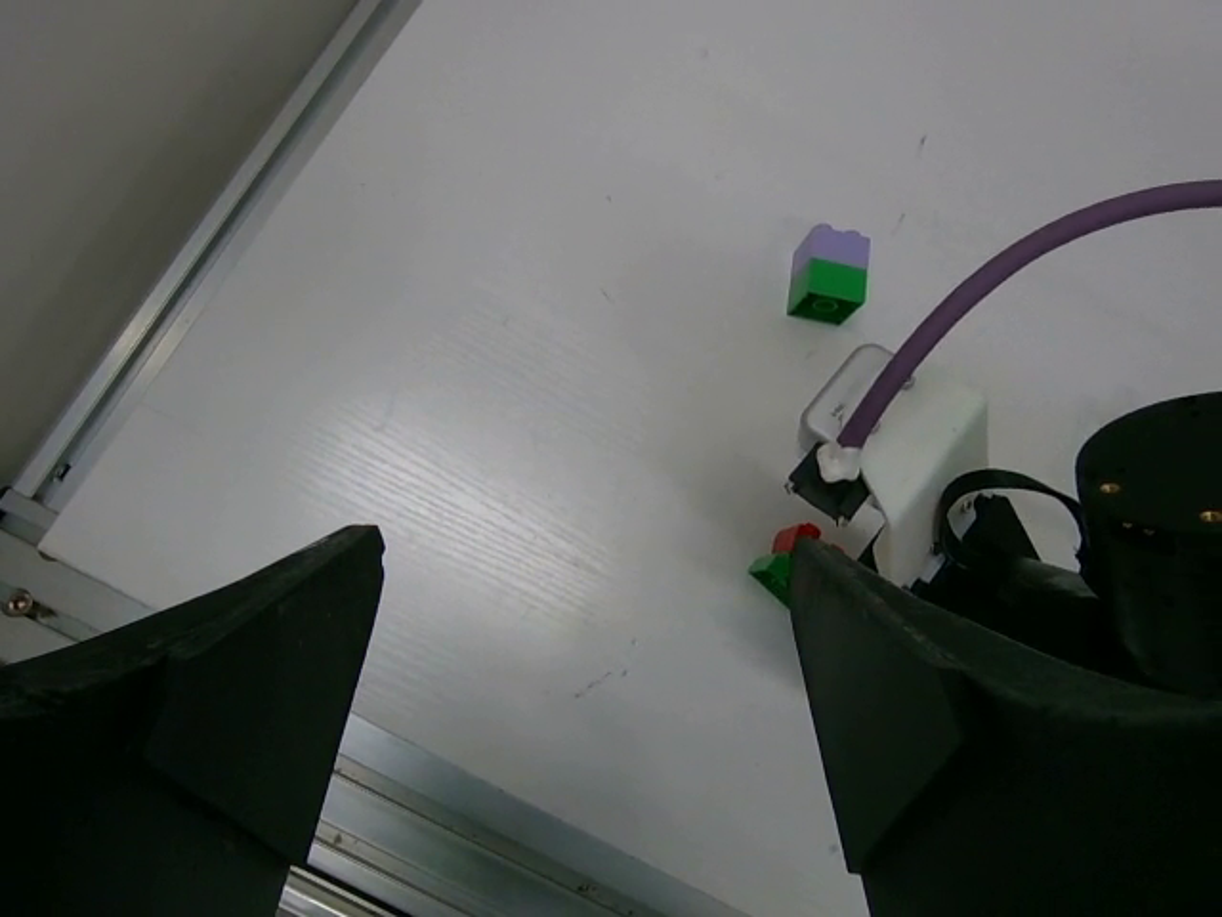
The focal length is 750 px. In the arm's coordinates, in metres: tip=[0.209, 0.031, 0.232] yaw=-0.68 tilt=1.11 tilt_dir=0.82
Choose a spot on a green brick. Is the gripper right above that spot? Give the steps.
Green brick: at (825, 291)
Where the gripper would land: (534, 601)
Error right in the image: about 0.143 m
Error up in the image: about 0.156 m
Image right, in the arm's axes = (cos(yaw), sin(yaw)) = (cos(-0.68), sin(-0.68)) = (0.778, -0.629)
Image up, in the arm's axes = (-sin(yaw), cos(yaw)) = (0.629, 0.778)
Move = error right * image right + error up * image up = 0.143 * (0.778, -0.629) + 0.156 * (0.629, 0.778) = (0.209, 0.031) m
Target = tip + move = (0.209, 0.031) + (0.209, 0.031) = (0.418, 0.062) m
Distance to move = sqrt(0.209^2 + 0.031^2) = 0.211 m
Lined up (within 0.02 m)? 0.211 >= 0.02, so no
